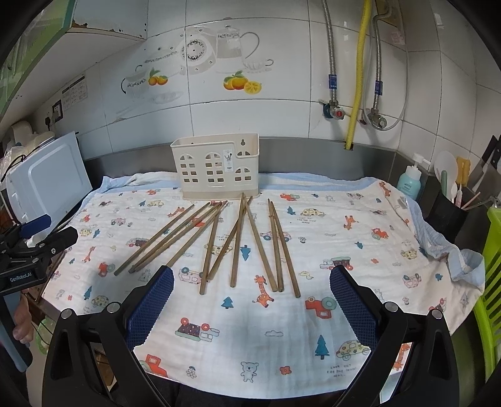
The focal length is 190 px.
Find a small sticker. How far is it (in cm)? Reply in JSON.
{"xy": [227, 153], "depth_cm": 38.8}
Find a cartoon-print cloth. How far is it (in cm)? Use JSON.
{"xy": [247, 339], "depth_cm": 20.1}
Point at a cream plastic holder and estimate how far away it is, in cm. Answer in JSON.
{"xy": [216, 167], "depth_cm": 40.8}
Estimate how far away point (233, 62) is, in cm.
38.8
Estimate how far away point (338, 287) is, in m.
0.093
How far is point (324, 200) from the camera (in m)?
0.441
